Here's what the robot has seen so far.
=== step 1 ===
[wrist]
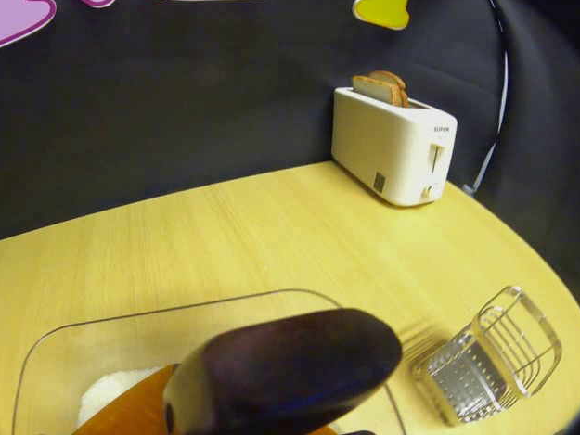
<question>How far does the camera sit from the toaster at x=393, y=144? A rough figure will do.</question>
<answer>41 cm.</answer>
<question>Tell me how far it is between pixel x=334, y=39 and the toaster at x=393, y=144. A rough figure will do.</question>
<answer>20 cm.</answer>
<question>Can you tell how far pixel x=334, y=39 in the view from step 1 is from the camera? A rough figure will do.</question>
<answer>38 cm.</answer>
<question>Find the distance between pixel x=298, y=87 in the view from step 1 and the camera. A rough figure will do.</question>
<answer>41 cm.</answer>
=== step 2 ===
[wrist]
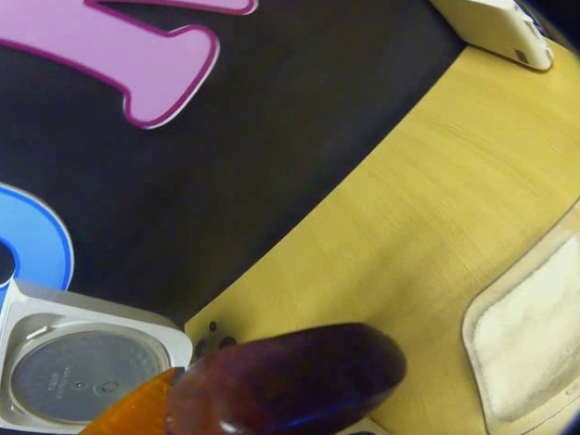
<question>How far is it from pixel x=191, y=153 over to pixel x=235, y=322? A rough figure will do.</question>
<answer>40 cm.</answer>
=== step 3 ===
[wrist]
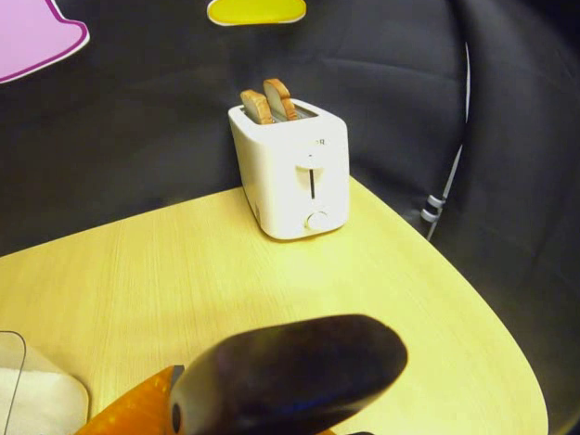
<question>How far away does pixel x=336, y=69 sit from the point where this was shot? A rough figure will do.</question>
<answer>45 cm.</answer>
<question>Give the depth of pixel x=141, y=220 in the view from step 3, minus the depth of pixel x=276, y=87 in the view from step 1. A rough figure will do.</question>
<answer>7 cm.</answer>
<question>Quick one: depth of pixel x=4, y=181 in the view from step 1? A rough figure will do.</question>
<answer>26 cm.</answer>
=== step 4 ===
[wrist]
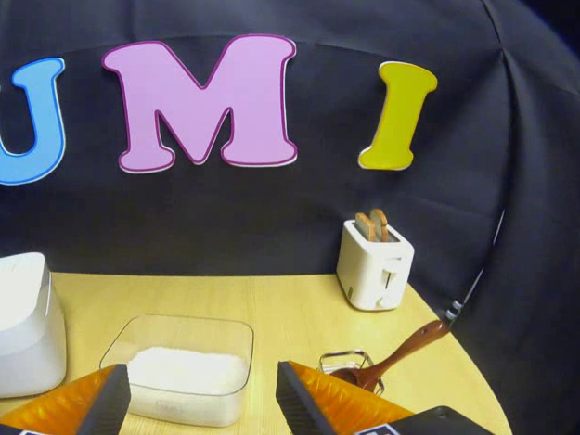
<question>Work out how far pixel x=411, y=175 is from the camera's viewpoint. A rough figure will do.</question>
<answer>73 cm.</answer>
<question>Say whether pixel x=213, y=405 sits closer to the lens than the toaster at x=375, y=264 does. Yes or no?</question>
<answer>Yes.</answer>
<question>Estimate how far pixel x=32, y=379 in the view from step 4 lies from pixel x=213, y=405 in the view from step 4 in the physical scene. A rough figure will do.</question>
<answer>28 cm.</answer>
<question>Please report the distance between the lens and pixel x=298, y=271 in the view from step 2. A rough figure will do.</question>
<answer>51 cm.</answer>
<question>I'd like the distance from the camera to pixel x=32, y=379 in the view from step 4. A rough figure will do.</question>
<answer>24 cm.</answer>
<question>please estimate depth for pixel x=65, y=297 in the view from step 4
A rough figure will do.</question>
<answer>55 cm.</answer>
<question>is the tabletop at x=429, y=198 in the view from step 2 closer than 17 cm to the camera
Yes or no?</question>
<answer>No.</answer>
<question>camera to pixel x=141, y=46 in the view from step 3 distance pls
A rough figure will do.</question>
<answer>30 cm.</answer>
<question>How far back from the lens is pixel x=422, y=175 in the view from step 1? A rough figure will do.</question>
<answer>42 cm.</answer>
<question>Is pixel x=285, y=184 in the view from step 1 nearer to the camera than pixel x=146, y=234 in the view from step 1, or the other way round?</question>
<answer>Pixel x=146, y=234 in the view from step 1.</answer>
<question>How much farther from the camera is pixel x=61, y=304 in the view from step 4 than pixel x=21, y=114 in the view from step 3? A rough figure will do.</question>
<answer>26 cm.</answer>
